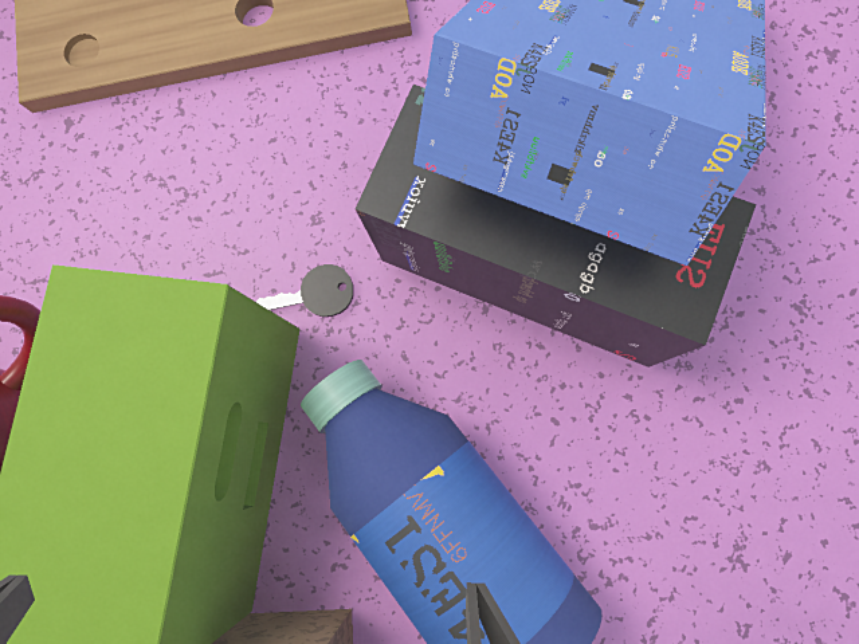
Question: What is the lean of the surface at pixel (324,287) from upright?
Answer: 90 deg

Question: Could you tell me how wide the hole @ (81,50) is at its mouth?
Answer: 1.8 centimetres

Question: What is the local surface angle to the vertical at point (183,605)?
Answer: 0 deg

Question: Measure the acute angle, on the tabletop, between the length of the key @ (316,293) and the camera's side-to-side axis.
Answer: 2 deg

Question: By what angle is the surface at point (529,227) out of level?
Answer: 0 deg

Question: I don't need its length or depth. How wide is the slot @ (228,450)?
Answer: 1.2 centimetres

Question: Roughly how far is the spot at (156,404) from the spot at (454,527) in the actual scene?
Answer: 10.3 centimetres

